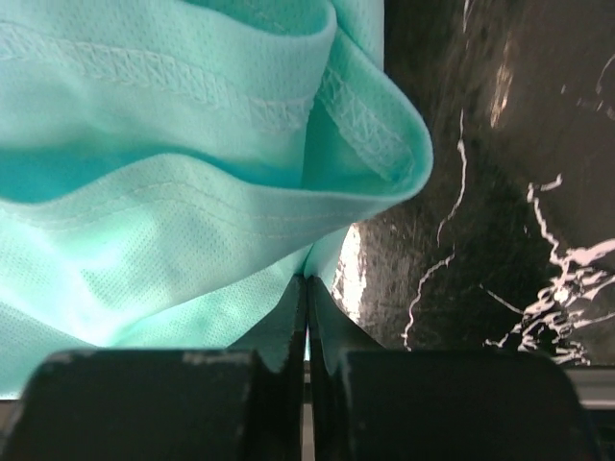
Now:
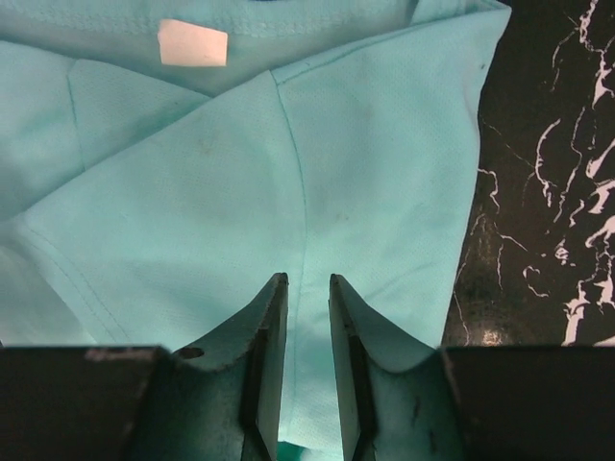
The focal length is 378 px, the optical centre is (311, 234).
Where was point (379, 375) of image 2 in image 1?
on the gripper
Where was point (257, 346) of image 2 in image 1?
on the gripper
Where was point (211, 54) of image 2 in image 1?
out of view
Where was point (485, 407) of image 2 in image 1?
on the gripper
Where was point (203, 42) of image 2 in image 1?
out of view
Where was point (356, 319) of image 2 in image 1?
on the gripper
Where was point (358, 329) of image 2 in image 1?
on the gripper
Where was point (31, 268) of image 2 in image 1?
out of view
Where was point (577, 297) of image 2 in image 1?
out of view
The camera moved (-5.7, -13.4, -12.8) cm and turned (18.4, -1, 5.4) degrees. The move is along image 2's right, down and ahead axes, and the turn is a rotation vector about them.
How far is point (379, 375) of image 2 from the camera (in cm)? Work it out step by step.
In image 1: it moves with the camera, so can't triangulate
Depth by eye ≈ 5.8 cm
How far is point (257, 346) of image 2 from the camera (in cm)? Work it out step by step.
In image 1: it moves with the camera, so can't triangulate
Depth by eye ≈ 8.4 cm
